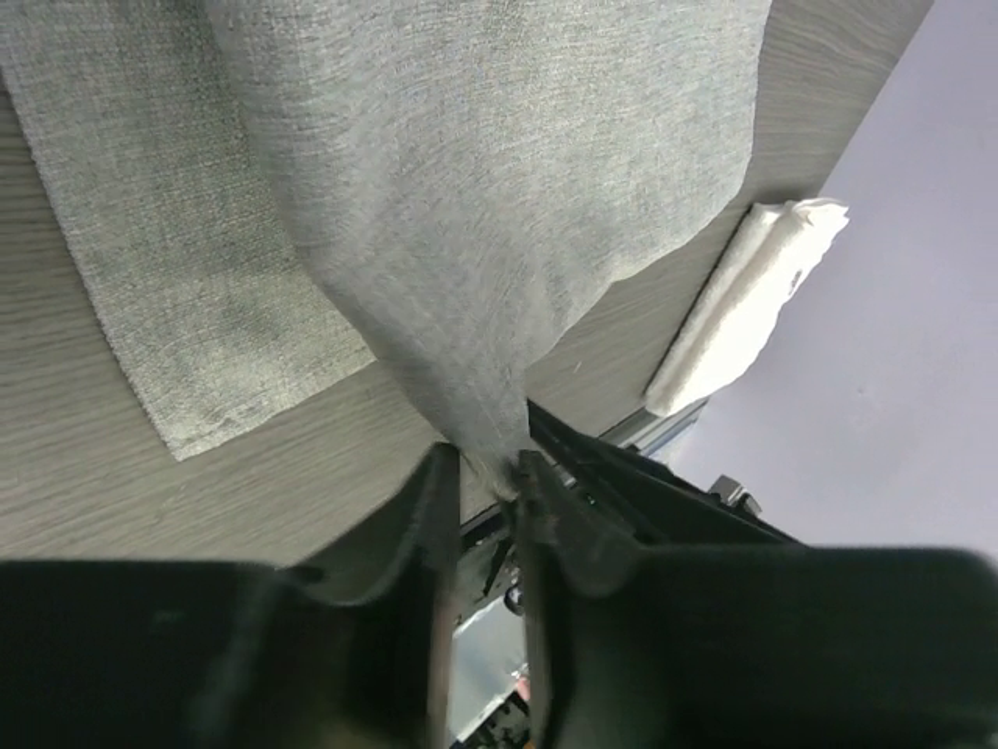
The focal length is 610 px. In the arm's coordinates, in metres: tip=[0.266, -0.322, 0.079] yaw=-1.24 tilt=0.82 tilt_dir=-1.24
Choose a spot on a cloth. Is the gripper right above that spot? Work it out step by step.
Cloth: pixel (777, 245)
Where the gripper would land: (486, 452)
Error right in the image ≈ 0.328 m
Error up in the image ≈ -0.140 m (as if seen from straight overhead; perspective puts the point's pixel above the landing spot)
Image right, in the arm's axes = (cos(yaw), sin(yaw)) = (cos(-1.24), sin(-1.24)) = (0.325, -0.946)
Image up, in the arm's axes = (-sin(yaw), cos(yaw)) = (0.946, 0.325)
Move = error right × image right + error up × image up = 0.328 × (0.325, -0.946) + (-0.140) × (0.946, 0.325) = (-0.026, -0.356) m
Goal = tip + move = (0.266, -0.322) + (-0.026, -0.356) = (0.240, -0.678) m
Distance to move = √((-0.026)² + (-0.356)²) = 0.357 m
Lined up (within 0.02 m)? 0.357 ≥ 0.02, so no
